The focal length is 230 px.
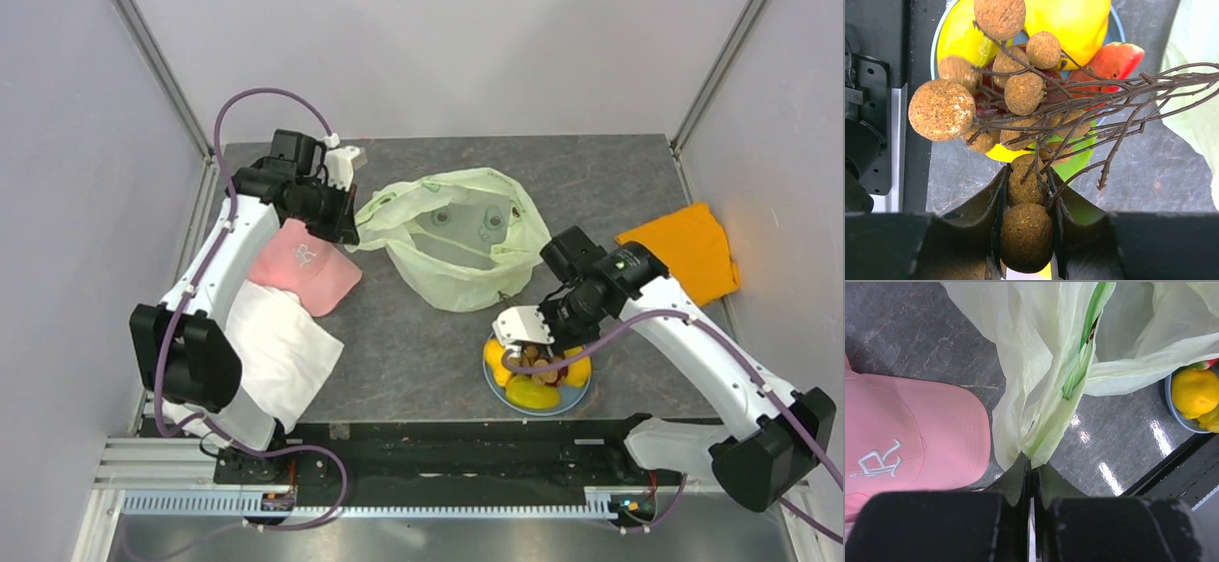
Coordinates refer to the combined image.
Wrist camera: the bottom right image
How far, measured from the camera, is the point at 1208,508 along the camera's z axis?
1.634 feet

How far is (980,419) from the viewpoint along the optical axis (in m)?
0.281

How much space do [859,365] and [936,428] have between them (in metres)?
0.117

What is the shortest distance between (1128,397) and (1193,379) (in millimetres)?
95

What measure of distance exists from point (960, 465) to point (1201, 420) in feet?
1.303

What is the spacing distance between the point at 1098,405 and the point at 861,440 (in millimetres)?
307

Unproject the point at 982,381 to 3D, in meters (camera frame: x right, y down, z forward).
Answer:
(-0.071, -0.055, 0.307)

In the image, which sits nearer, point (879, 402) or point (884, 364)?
point (879, 402)

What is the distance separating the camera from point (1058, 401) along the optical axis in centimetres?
11.5

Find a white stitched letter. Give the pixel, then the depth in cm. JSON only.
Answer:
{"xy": [892, 469], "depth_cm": 22.9}

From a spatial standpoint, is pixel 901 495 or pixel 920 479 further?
pixel 920 479

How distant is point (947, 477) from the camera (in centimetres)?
29.3

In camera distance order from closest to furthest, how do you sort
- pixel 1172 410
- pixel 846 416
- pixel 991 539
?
pixel 991 539 < pixel 846 416 < pixel 1172 410

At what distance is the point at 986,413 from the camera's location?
11.26 inches

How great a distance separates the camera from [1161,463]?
44.3cm

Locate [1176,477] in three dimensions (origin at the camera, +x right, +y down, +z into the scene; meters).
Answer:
(0.282, 0.110, 0.452)

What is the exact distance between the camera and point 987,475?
33.9cm

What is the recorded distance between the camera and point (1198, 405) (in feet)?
1.110
